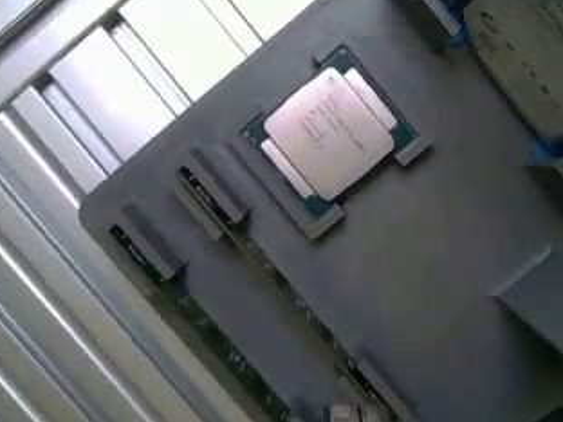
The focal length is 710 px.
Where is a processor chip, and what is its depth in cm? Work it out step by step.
Location: (327, 134)
Edges: (283, 174), (376, 94)
Size in the image = √((376 − 283)² + (174 − 94)²) = 123 px
True size ≈ 4.9 cm
Depth = focal length × true size ÷ size in the image = 710 × 4.9 ÷ 123 = 28.3 cm
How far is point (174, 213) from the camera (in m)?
0.302
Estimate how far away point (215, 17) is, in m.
0.300
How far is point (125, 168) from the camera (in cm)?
30.2
